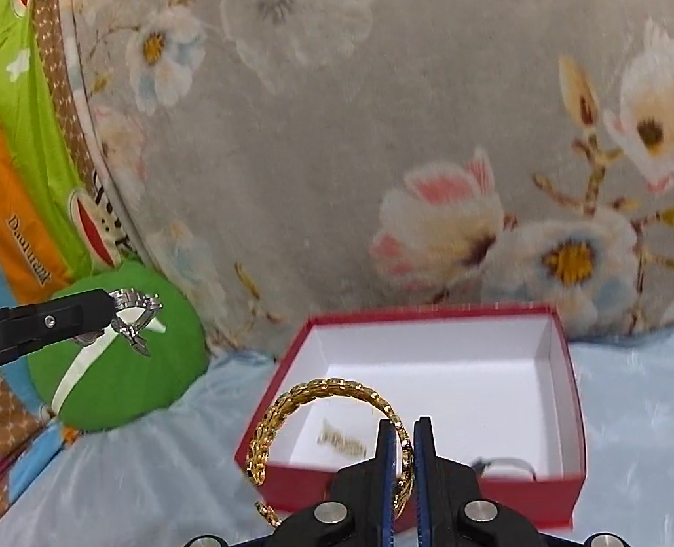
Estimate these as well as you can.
Q1. From the viewpoint of this shot, is pixel x=188, y=450 under 100 cm away?
A) Yes B) No
A1. A)

Q2. I want to know how far pixel x=513, y=218 is from the camera.
A) 45.7 cm B) 23.8 cm
A2. A)

Q3. What's the distance from my viewpoint to pixel x=217, y=205?
A) 59.1 cm B) 108.3 cm
A3. A)

Q4. Can you tell how far pixel x=602, y=423 is from the camera?
A) 80.6 cm B) 119.0 cm C) 37.0 cm D) 54.6 cm
A4. C)

Q5. Say the depth of pixel x=653, y=341.
A) 42.5 cm B) 27.0 cm C) 10.9 cm D) 17.1 cm
A5. A)

